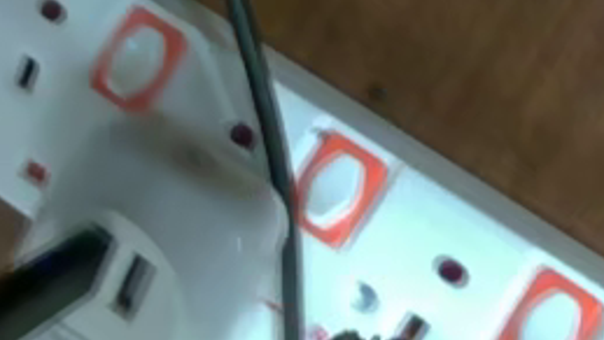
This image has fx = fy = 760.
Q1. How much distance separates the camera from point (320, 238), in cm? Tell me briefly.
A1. Looking through the camera, point (320, 238) is about 16.6 centimetres away.

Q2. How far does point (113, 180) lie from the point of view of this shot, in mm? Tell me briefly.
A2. The distance from the camera to point (113, 180) is 147 millimetres.

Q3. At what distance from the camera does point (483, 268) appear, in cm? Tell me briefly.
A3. Point (483, 268) appears at a camera distance of 15.9 centimetres.

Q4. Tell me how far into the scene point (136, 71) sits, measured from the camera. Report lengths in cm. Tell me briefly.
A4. The z-distance from the camera to point (136, 71) is 17.3 centimetres.

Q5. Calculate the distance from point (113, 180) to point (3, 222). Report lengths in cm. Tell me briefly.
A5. A straight line from point (113, 180) to point (3, 222) would be 10.6 centimetres long.

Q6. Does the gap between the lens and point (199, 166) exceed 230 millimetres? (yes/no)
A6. no

